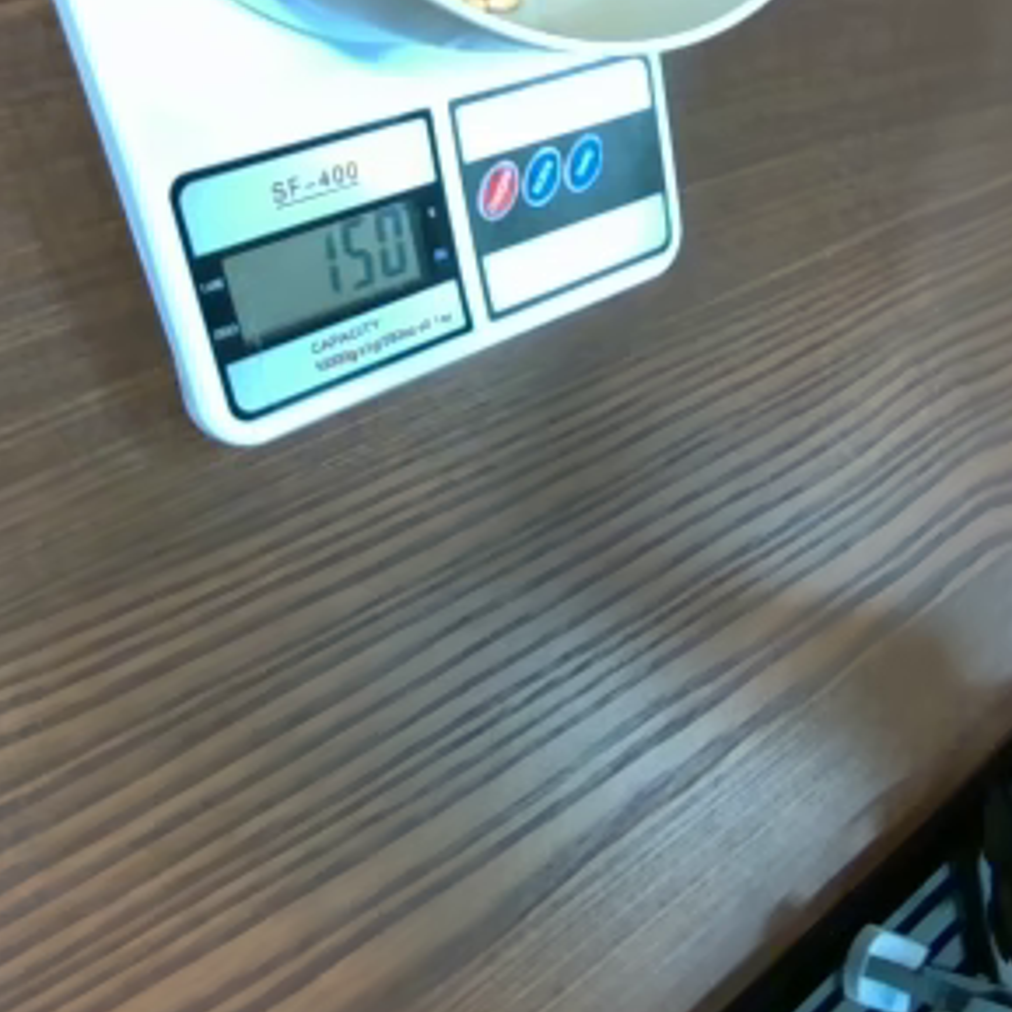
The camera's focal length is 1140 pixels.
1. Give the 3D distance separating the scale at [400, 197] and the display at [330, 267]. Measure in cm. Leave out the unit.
2.4
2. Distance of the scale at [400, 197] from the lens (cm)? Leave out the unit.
26.7
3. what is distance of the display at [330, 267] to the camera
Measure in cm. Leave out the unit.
25.9
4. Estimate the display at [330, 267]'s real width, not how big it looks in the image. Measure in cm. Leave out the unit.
2.0
